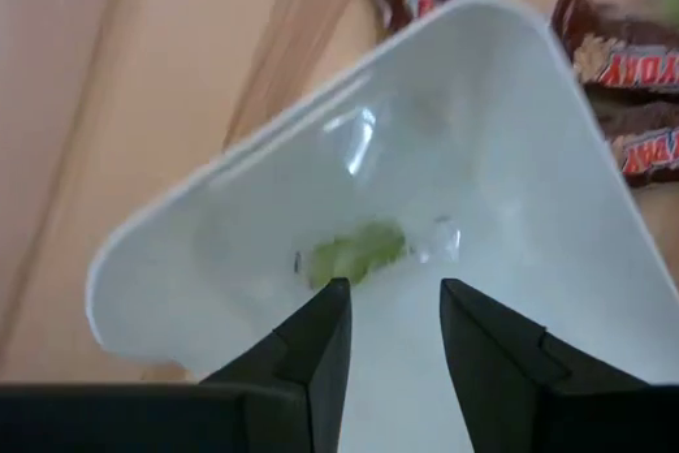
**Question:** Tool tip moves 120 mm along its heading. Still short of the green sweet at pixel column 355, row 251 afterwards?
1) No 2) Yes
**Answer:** 1

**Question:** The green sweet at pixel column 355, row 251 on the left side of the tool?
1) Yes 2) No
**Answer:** 1

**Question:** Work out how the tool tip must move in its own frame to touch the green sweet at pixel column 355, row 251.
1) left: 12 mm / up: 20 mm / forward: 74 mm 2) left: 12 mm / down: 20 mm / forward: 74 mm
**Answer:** 2

